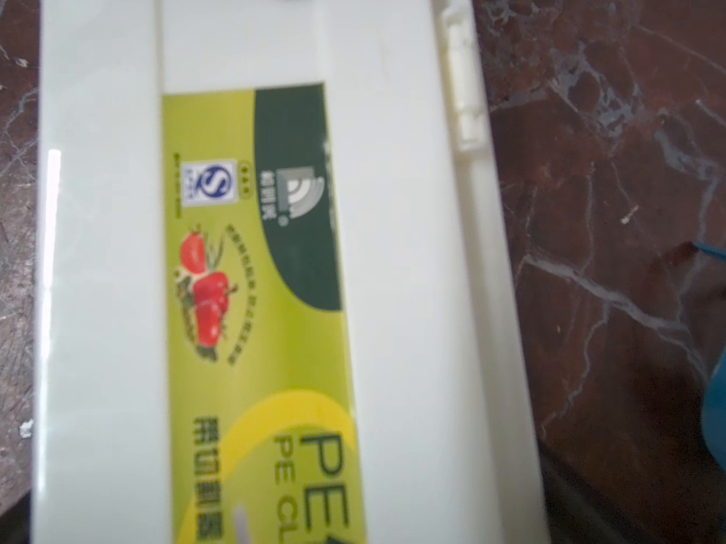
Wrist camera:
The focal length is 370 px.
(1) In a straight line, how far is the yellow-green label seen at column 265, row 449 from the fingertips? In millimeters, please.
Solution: It's 35 millimeters.
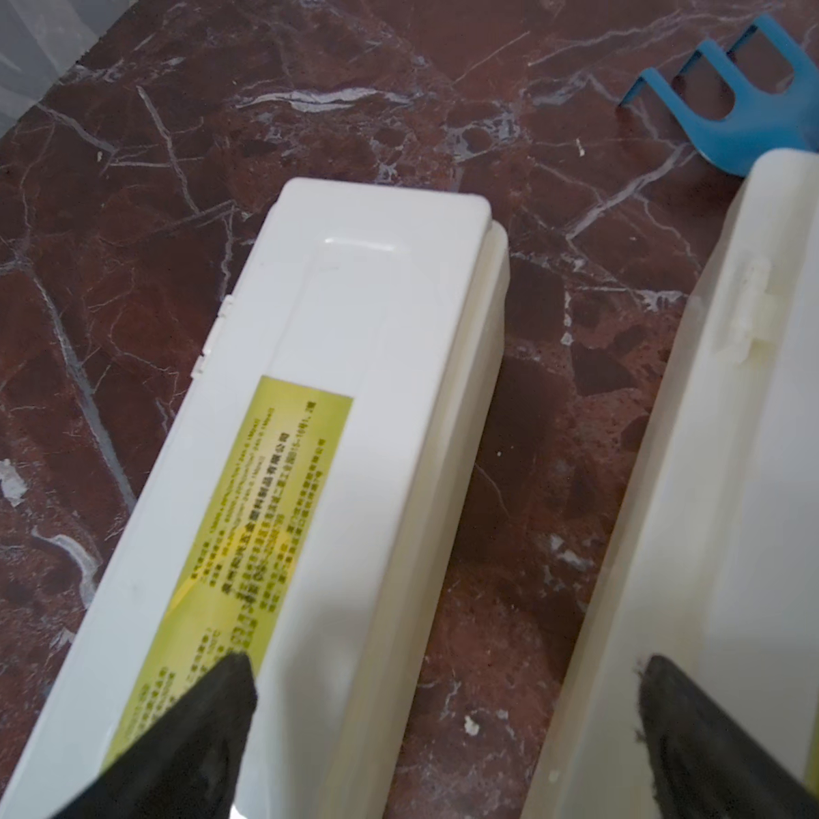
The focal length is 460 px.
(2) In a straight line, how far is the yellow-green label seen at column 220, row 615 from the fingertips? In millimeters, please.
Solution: It's 59 millimeters.
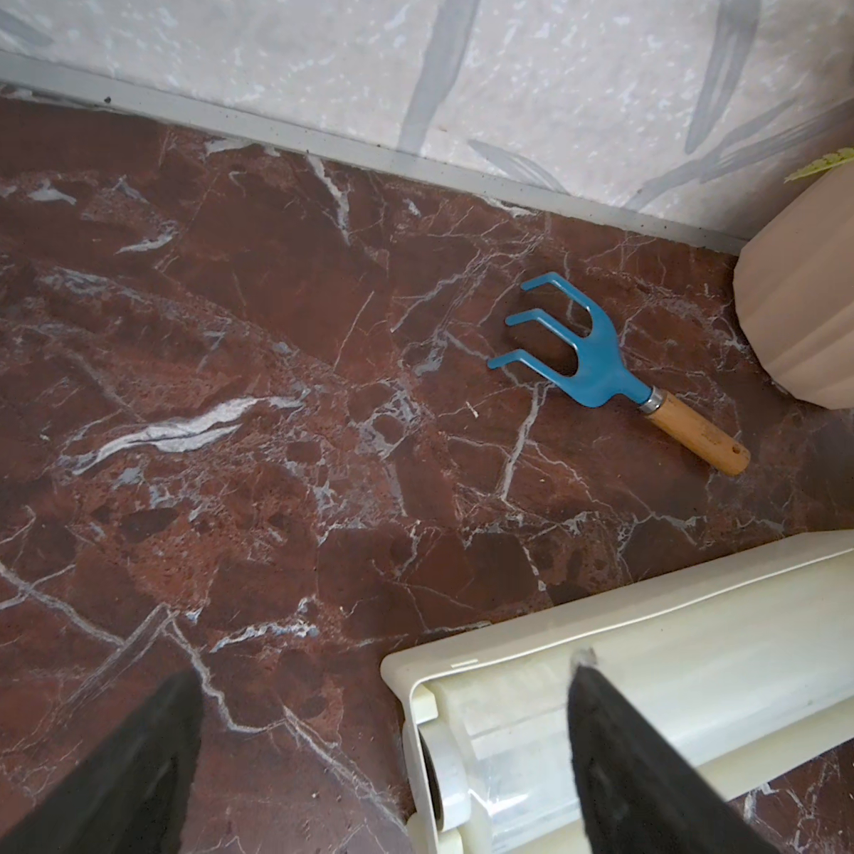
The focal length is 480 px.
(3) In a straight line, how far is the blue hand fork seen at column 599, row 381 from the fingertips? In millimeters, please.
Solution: It's 280 millimeters.
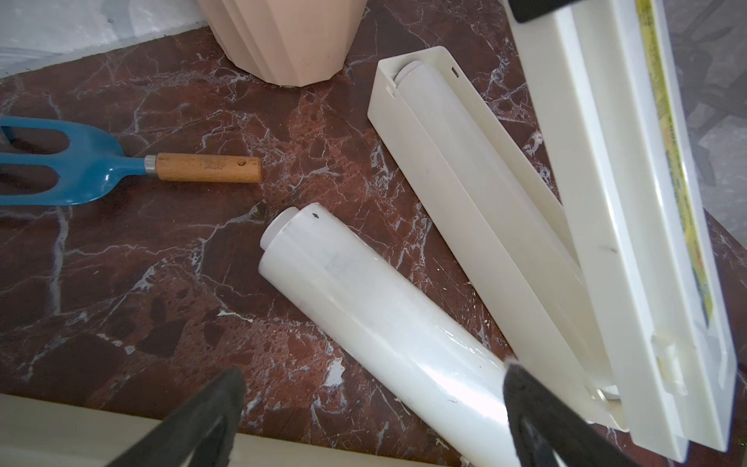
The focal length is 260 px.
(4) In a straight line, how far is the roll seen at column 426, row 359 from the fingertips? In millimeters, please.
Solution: It's 92 millimeters.
